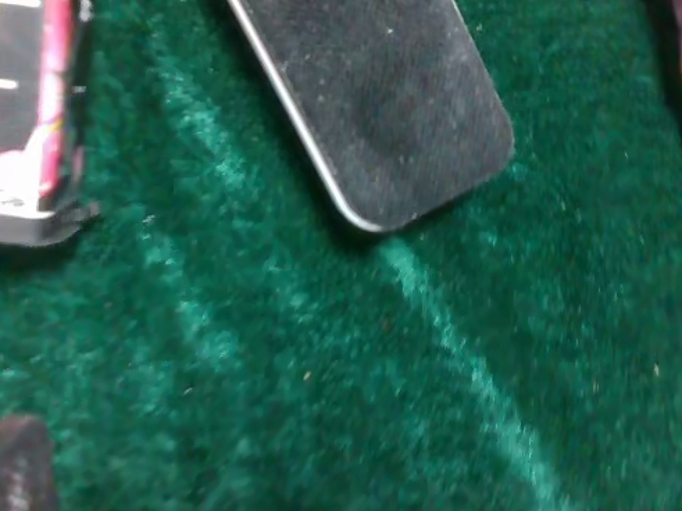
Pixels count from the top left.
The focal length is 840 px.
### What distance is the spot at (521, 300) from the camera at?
30 cm

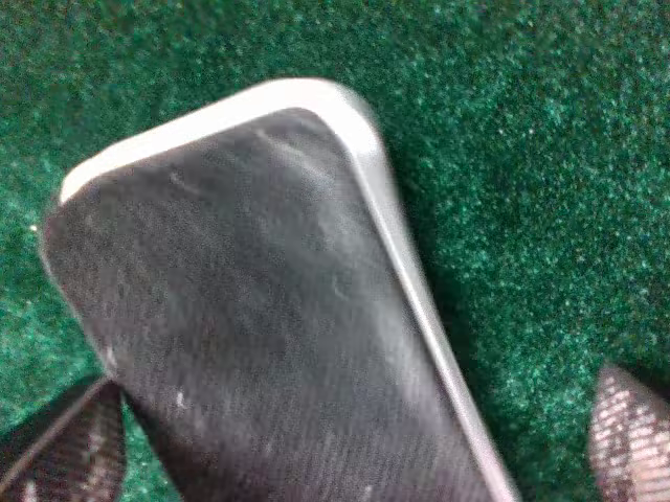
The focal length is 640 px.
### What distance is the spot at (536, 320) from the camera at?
15 cm

